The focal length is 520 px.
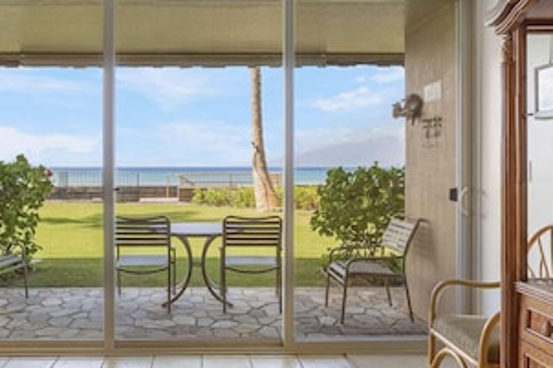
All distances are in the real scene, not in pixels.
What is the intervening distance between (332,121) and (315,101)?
187 millimetres

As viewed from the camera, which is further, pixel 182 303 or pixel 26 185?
pixel 182 303

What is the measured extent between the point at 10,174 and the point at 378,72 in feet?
9.15

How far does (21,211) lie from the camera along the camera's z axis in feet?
12.4

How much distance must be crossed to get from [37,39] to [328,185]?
2.36m

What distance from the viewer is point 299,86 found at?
142 inches

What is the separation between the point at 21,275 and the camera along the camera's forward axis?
3890 mm

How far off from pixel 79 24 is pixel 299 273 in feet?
7.77

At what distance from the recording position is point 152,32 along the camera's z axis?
3.92 meters

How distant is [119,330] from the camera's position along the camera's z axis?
369 centimetres

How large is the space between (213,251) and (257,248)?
55 centimetres

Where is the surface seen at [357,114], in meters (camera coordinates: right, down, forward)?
(0.55, -0.49, 3.76)

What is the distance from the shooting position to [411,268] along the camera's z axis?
3.90 m

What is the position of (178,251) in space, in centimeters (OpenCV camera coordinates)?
(-85, 57, 438)

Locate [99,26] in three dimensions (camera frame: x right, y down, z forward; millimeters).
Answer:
(-1233, -1093, 3464)

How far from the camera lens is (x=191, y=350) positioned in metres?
3.52

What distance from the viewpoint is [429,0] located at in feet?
12.3

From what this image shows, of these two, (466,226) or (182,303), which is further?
(182,303)

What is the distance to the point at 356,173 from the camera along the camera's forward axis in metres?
3.87

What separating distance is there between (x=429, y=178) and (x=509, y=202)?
1.66 meters
